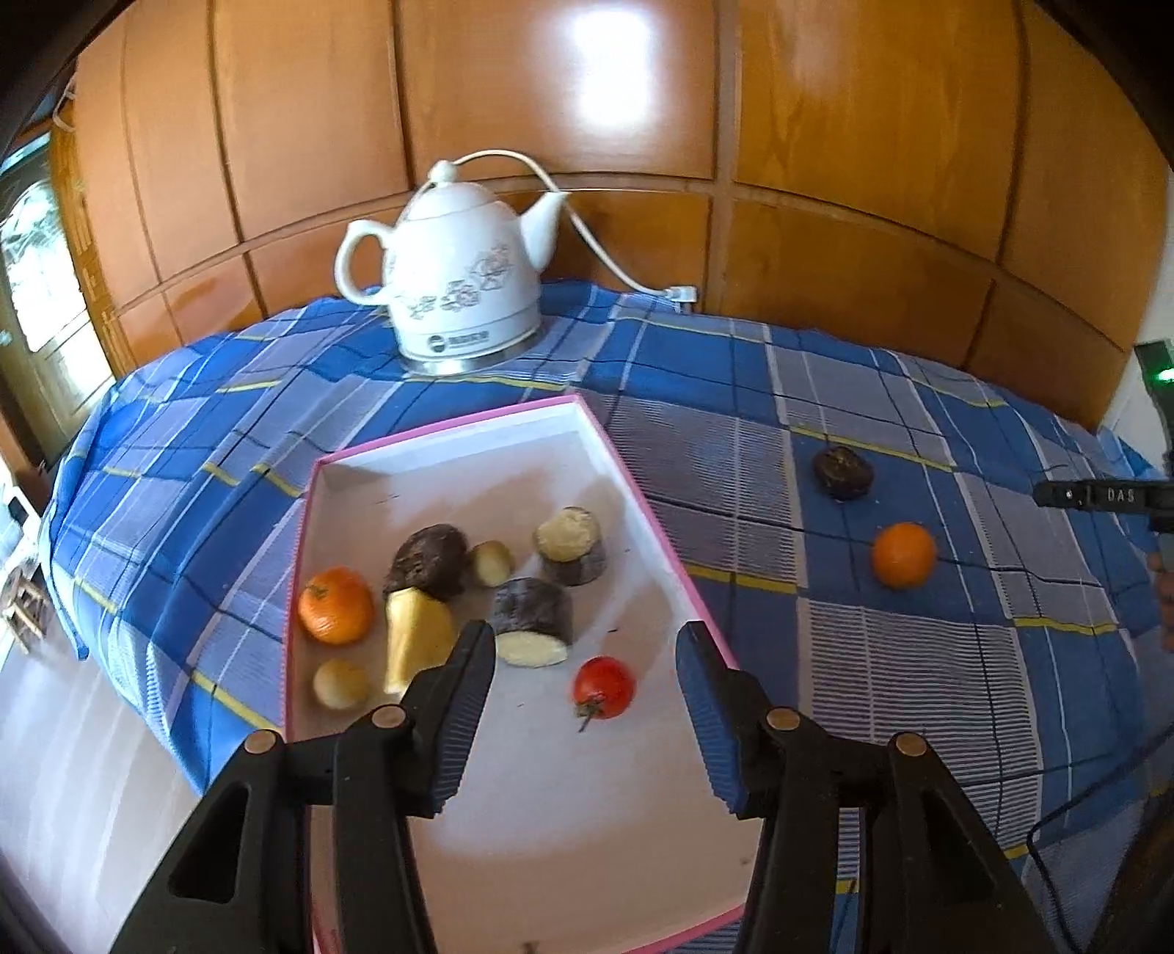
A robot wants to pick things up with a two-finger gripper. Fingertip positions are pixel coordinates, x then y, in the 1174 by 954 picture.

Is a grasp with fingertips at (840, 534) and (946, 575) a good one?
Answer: Yes

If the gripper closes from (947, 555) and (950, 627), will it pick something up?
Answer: No

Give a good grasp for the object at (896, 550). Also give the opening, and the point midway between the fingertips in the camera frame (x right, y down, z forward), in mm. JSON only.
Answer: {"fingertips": [[842, 553], [944, 575]], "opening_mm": 81, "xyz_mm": [190, 32, 224]}

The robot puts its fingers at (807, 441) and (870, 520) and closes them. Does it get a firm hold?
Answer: Yes

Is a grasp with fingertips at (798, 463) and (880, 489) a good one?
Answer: Yes

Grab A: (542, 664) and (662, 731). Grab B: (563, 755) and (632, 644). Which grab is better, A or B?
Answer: B

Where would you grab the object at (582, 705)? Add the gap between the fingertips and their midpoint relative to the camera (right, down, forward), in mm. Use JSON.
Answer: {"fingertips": [[579, 751], [619, 647]], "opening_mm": 53, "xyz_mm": [8, 80, 183]}

